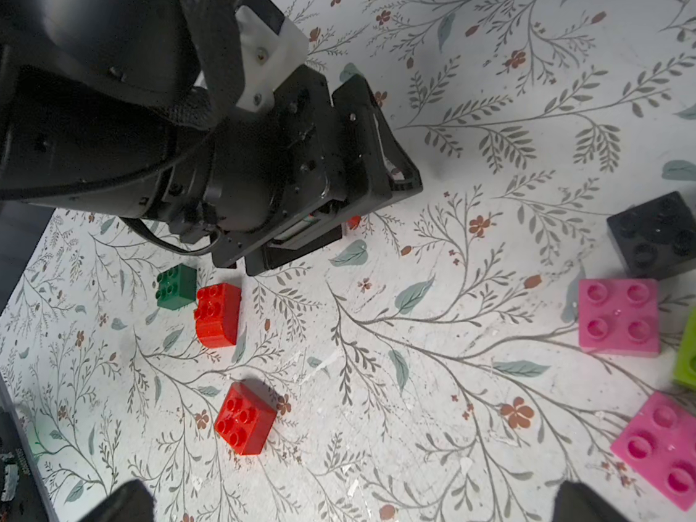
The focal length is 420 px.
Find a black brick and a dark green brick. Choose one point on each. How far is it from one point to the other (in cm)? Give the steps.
Black brick: at (658, 234), depth ≈ 19.5 cm
Dark green brick: at (176, 287), depth ≈ 38.4 cm
Difference in the image plane ≈ 31.0 cm
Depth difference = 38.4 − 19.5 = 18.9 cm
Distance = √(difference in the image plane² + depth difference²) = √(31.0² + 18.9²) = 36.3 cm
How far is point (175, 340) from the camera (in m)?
0.393
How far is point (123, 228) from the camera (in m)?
0.510
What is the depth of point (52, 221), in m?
0.636
